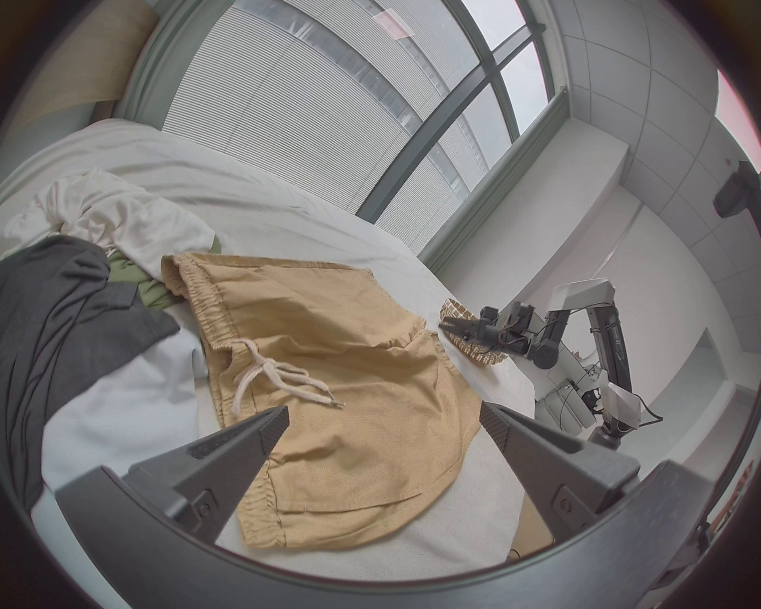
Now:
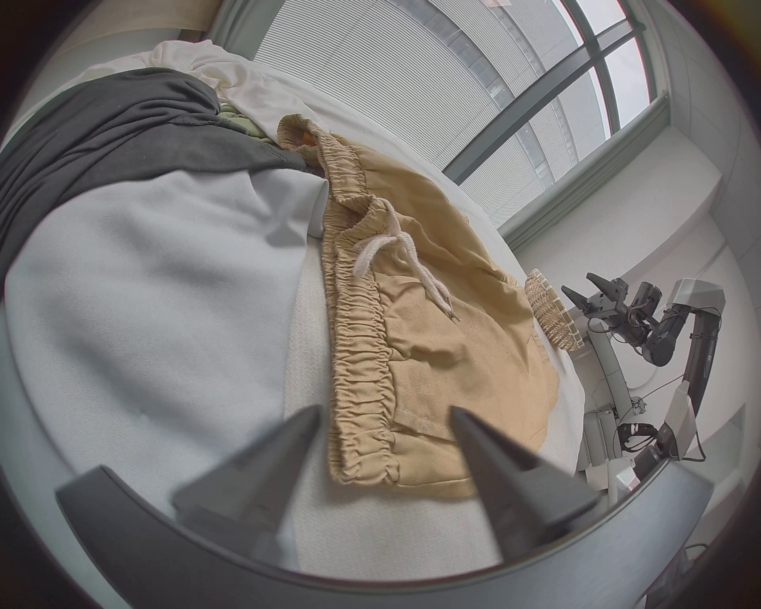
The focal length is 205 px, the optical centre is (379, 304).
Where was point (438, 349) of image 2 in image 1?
[310, 449]
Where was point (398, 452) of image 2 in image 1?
[285, 526]
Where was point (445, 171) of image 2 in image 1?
[362, 208]
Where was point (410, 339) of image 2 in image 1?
[283, 450]
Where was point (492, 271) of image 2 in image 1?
[374, 346]
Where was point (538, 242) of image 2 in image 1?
[460, 257]
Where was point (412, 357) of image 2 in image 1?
[287, 461]
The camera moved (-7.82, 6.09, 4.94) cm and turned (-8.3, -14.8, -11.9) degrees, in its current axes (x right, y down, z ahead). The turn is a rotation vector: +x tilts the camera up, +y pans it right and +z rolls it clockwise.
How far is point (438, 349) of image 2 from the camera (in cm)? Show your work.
Same point in image 1: (310, 449)
Lens distortion: too large to triangulate
Depth by eye ≈ 13.0 cm
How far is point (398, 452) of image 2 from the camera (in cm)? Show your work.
Same point in image 1: (285, 526)
Lens distortion: too large to triangulate
Depth by eye ≈ 8.0 cm
